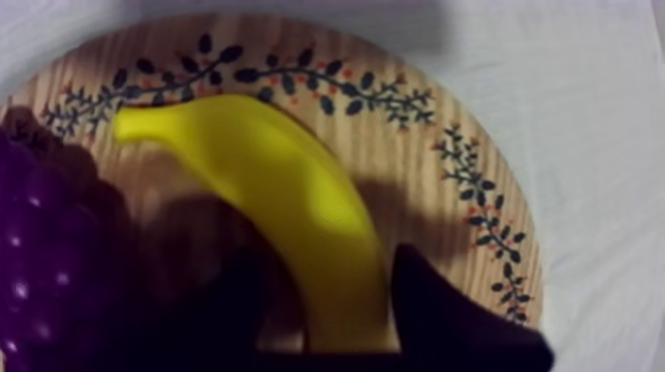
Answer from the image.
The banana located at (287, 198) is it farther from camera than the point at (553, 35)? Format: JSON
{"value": false}

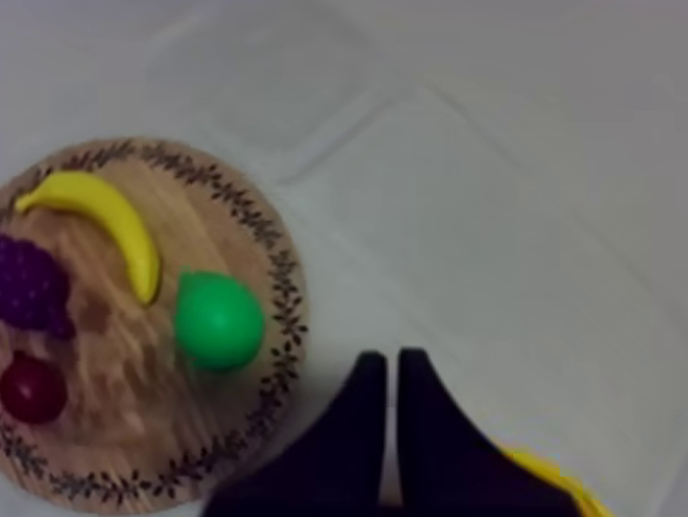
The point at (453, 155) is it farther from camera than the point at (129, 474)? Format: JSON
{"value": true}

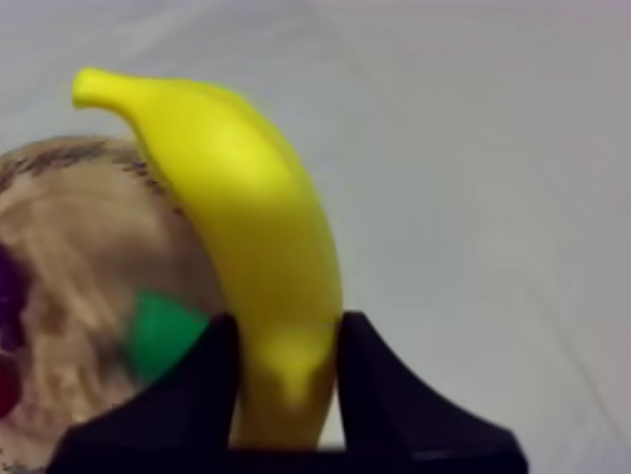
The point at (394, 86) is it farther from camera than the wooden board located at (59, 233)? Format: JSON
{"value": true}

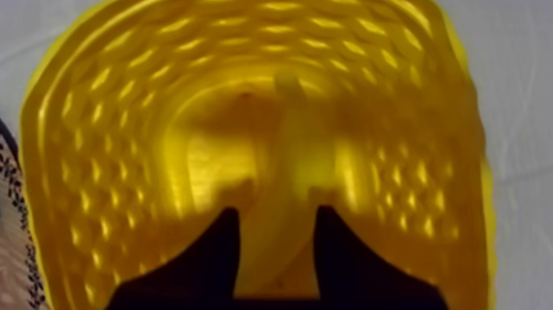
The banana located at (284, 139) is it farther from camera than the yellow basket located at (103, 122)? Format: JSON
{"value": true}

